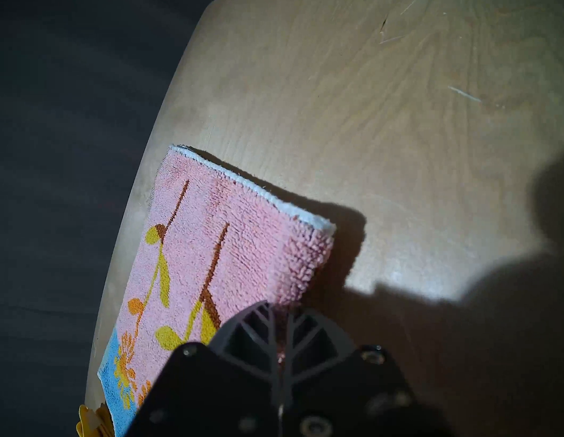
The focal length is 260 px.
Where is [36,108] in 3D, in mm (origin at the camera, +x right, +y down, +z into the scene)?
(-749, -343, 644)

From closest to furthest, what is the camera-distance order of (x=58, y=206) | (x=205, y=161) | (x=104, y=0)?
(x=205, y=161) < (x=104, y=0) < (x=58, y=206)

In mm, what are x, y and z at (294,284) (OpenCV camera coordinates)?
(6, 29, 113)

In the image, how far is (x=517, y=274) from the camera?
0.073 meters

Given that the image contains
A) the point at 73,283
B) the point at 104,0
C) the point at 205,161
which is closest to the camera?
the point at 205,161

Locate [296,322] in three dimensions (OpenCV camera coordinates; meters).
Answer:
(0.006, 0.040, 0.097)

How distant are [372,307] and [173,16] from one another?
1.034 meters

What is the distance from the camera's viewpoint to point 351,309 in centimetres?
11.3

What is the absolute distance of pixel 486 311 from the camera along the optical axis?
77 mm

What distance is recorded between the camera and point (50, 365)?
0.957m

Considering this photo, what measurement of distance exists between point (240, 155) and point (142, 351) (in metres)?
0.211

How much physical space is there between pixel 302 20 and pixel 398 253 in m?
0.192

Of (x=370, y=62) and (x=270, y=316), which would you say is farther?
(x=370, y=62)

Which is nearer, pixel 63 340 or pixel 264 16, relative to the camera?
pixel 264 16

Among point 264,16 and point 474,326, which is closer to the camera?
point 474,326

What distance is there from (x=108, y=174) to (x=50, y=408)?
1324 millimetres

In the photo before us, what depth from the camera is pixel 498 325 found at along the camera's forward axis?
73 mm

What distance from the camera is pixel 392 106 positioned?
0.120 m

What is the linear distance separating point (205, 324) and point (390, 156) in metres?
0.149

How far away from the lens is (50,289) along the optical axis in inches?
34.68

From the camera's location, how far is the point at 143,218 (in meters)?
0.363

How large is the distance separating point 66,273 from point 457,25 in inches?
49.75

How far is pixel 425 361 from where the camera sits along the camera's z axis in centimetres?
8.7
